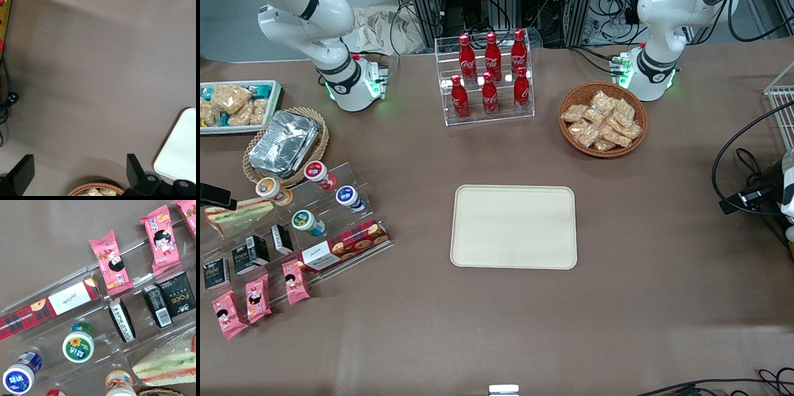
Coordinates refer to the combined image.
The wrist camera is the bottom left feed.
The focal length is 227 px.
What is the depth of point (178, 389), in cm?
59.4
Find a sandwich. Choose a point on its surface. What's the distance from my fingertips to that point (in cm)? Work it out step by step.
Where the fingertips would meet: at (82, 395), depth ≈ 15.5 cm
Sandwich: at (176, 362), depth ≈ 33.1 cm
Ahead = object depth − fingertip depth = 33.1 − 15.5 = 17.6 cm
Right of the fingertips ≈ 12.7 cm
Down from the fingertips ≈ 1.1 cm
Distance = √(ahead² + right² + down²) = √(17.6² + 12.7² + 1.1²) = 21.7 cm
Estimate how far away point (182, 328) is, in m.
0.40
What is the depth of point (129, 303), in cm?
52.6
